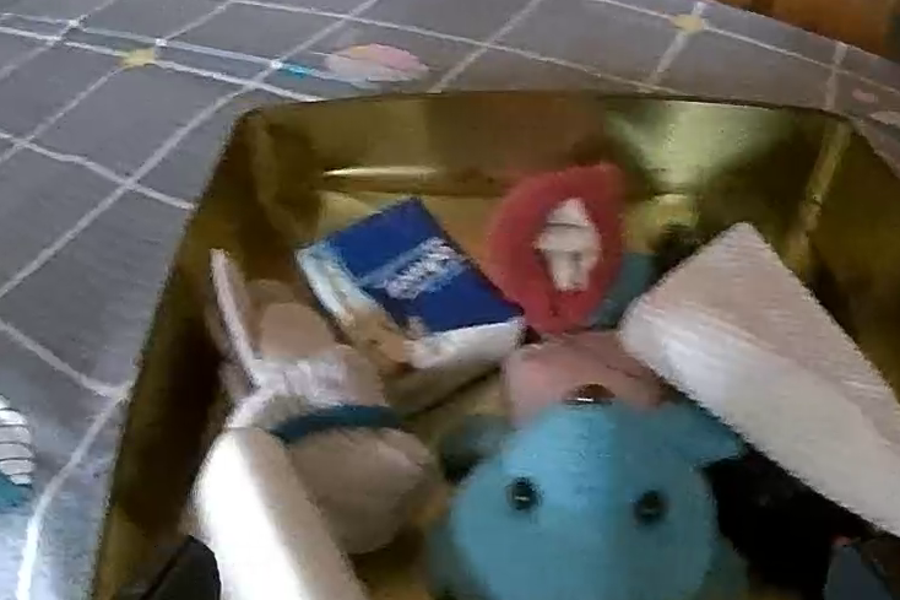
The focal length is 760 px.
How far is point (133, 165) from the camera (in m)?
0.362
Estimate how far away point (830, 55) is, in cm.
48.9
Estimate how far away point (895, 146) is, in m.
0.414
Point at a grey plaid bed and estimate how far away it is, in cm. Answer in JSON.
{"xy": [38, 80], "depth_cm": 42.8}
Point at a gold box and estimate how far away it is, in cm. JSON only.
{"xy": [161, 325], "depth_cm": 22.3}
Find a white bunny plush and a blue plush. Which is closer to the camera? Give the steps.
White bunny plush: at (320, 399), depth ≈ 21.1 cm
Blue plush: at (590, 534), depth ≈ 18.0 cm
Comparison: 18.0 < 21.1
Answer: blue plush
